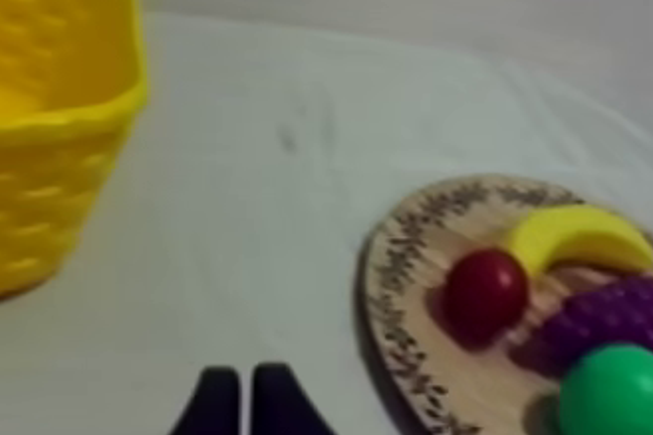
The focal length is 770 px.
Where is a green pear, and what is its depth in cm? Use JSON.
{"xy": [626, 434], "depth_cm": 33.2}
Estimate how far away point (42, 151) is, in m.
0.317
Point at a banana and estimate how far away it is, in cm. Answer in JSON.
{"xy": [570, 231], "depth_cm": 47.3}
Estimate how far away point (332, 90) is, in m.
0.624
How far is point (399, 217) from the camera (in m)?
0.487
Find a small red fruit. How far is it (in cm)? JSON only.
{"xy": [483, 298], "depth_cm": 40.1}
